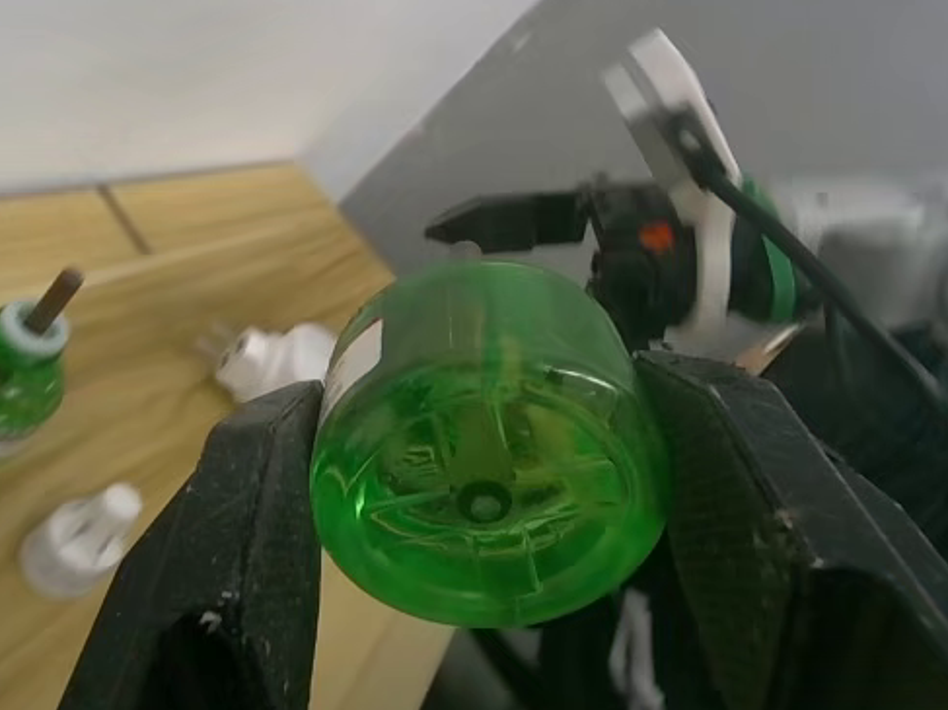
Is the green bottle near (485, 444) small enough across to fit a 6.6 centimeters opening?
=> Yep
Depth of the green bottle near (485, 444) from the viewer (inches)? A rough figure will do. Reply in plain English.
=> Seen from the camera, the green bottle near (485, 444) lies at a depth of 4 inches.
